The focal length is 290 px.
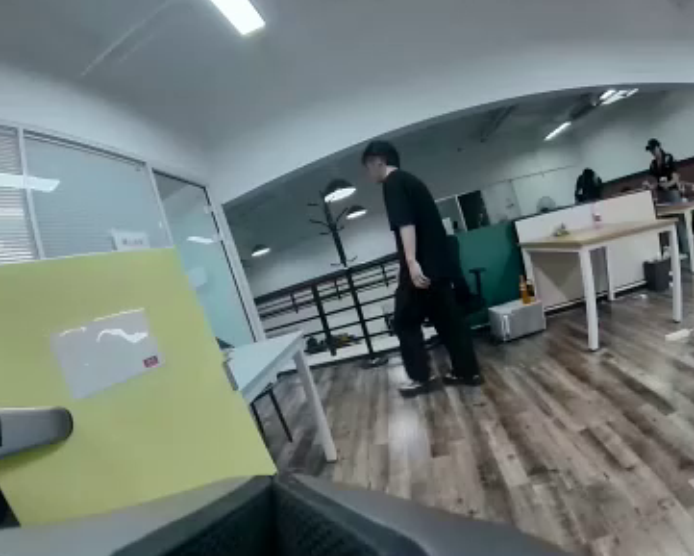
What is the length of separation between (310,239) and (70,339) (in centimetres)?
415.6

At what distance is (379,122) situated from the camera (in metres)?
2.874

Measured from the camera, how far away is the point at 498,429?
132.5 centimetres

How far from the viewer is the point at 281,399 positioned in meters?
2.447

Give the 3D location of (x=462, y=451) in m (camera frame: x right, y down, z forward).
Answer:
(0.591, 0.792, 1.247)

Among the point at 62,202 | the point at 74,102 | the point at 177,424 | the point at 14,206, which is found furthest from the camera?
the point at 74,102

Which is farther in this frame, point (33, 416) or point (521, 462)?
point (521, 462)

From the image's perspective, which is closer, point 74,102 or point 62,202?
point 62,202

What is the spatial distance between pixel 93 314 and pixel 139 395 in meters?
0.086

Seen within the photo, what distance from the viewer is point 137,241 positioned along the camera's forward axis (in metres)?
1.677

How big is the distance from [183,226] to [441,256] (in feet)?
7.002

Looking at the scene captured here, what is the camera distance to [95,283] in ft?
0.680

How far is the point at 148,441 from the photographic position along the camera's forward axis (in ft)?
0.612

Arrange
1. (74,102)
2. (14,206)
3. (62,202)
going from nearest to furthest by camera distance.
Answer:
(14,206) → (62,202) → (74,102)

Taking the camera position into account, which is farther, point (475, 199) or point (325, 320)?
point (475, 199)

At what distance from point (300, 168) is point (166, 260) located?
115.10 inches

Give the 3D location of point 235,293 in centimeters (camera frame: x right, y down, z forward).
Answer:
(-117.4, 14.2, 294.2)

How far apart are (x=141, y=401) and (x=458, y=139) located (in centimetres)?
478.2

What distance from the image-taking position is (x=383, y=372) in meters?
2.518

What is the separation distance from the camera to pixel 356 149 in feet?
9.885

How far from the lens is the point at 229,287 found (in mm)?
2863

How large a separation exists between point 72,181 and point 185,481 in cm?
196.9

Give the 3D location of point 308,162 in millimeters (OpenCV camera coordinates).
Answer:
(-361, -1201, 2990)
